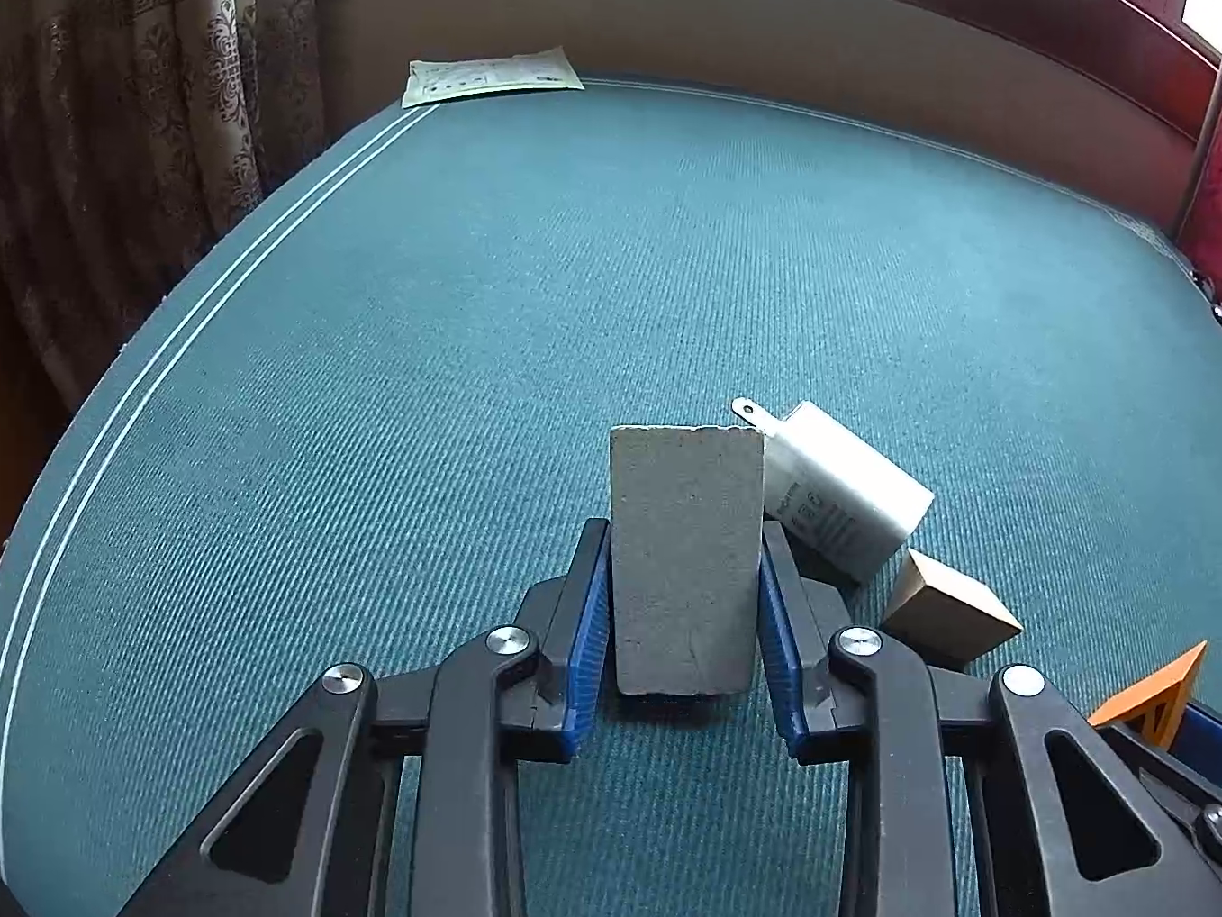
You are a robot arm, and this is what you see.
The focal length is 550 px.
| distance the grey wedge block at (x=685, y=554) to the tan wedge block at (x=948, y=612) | 6.8 centimeters |
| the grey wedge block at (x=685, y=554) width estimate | 2.9 centimeters |
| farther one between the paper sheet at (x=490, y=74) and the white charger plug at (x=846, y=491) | the paper sheet |
